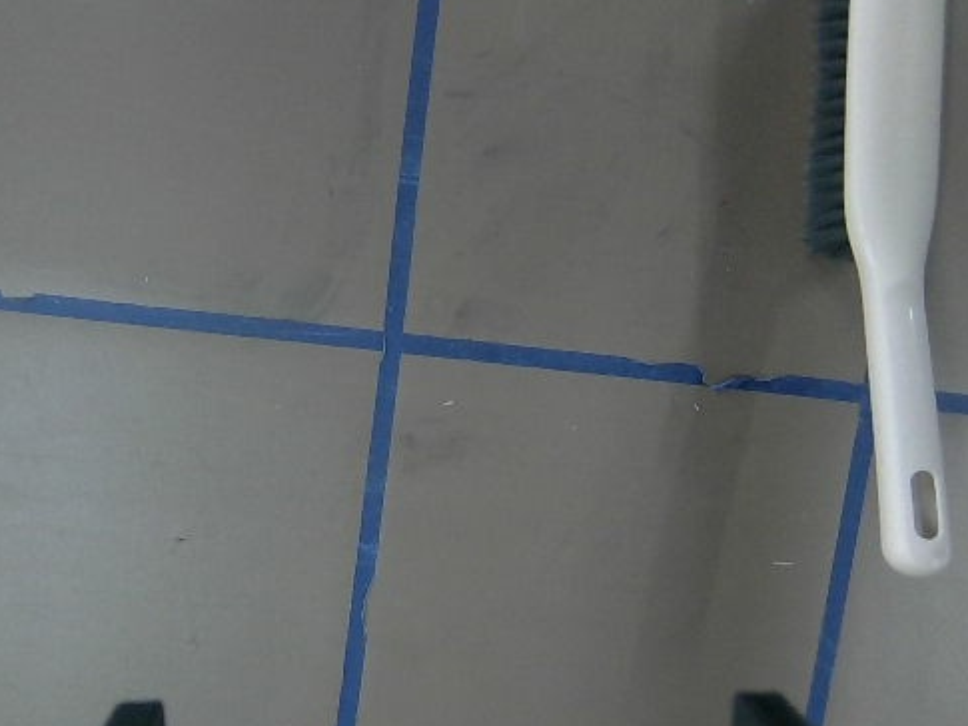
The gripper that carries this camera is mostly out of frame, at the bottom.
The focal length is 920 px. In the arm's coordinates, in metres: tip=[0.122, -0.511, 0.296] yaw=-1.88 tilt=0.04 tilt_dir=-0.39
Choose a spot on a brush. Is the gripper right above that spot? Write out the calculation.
Brush: at (875, 154)
Spot straight below the gripper: (399, 469)
Offset right in the image: about 0.203 m
Offset up in the image: about 0.141 m
Image right, in the arm's axes = (cos(yaw), sin(yaw)) = (cos(-1.88), sin(-1.88)) = (-0.304, -0.953)
Image up, in the arm's axes = (-sin(yaw), cos(yaw)) = (0.953, -0.304)
Move = offset right * image right + offset up * image up = 0.203 * (-0.304, -0.953) + 0.141 * (0.953, -0.304) = (0.073, -0.236) m
Target = tip + move = (0.122, -0.511) + (0.073, -0.236) = (0.195, -0.747) m
Distance to move = sqrt(0.073^2 + (-0.236)^2) = 0.247 m
Lined up (within 0.02 m)? 0.247 >= 0.02, so no
